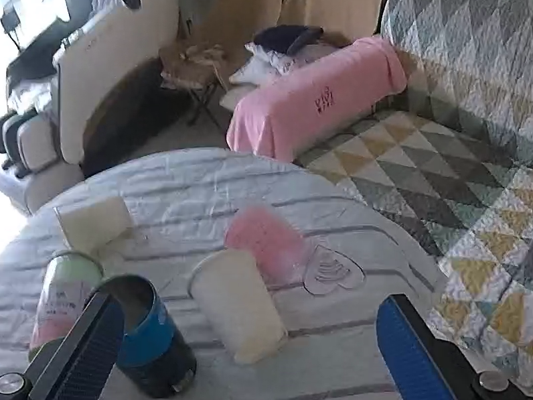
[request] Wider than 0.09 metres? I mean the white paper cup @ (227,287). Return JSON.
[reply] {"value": false}
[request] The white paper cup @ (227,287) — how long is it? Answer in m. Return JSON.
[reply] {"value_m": 0.104}
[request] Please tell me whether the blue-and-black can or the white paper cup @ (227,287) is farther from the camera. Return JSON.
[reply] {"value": "white paper cup"}
